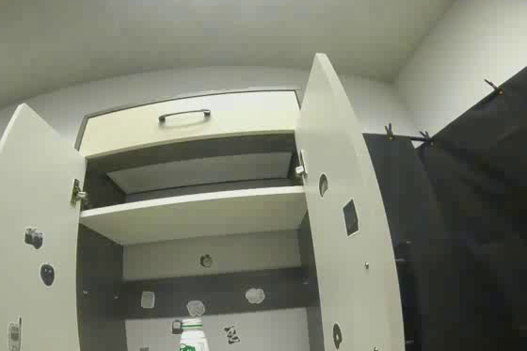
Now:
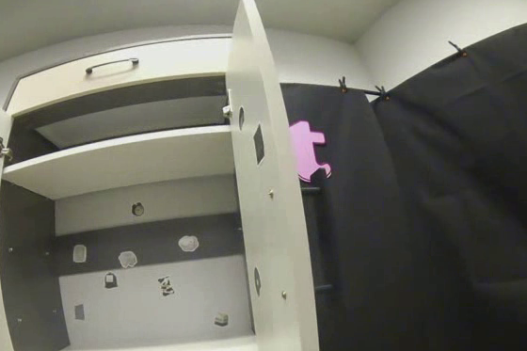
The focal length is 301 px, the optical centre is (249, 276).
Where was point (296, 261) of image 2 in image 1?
[392, 324]
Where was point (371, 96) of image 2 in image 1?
[416, 142]
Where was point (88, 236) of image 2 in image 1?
[157, 283]
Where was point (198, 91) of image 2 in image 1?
[266, 147]
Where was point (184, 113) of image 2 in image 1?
[252, 168]
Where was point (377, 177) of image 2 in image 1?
[427, 225]
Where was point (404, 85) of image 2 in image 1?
[447, 129]
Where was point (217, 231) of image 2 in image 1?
[282, 285]
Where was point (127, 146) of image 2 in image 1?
[207, 202]
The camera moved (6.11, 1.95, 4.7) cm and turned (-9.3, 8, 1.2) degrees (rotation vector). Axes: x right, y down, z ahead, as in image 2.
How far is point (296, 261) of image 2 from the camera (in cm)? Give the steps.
In image 1: (392, 324)
Lens distortion: too large to triangulate
Estimated depth: about 23.6 cm
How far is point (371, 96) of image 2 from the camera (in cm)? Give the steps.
In image 1: (416, 142)
Lens distortion: too large to triangulate
Estimated depth: about 107.2 cm
